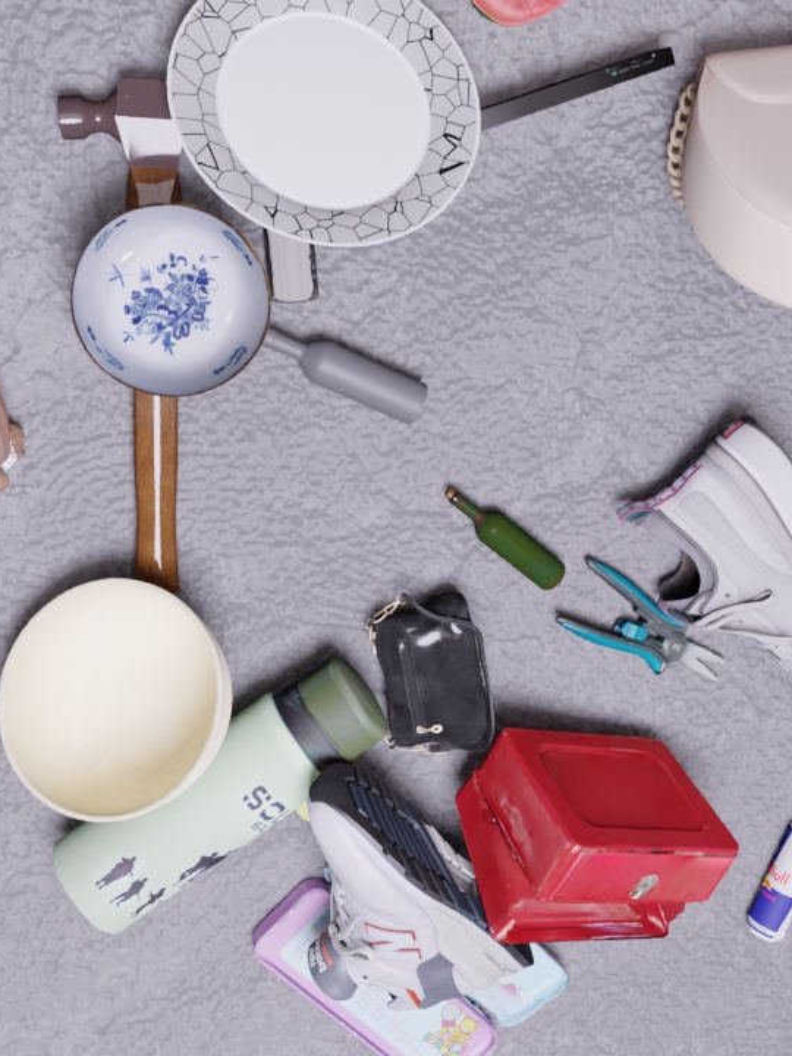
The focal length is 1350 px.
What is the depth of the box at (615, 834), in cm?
94.0
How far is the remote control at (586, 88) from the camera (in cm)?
87.1
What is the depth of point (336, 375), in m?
0.868
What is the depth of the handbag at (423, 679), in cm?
94.4
